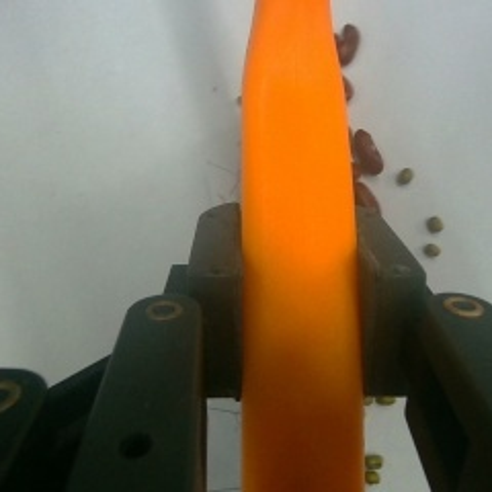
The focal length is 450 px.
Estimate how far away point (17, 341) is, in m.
0.149
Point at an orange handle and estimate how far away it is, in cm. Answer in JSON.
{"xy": [300, 324], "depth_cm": 7.6}
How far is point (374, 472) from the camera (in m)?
0.137
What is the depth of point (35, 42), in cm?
17.4
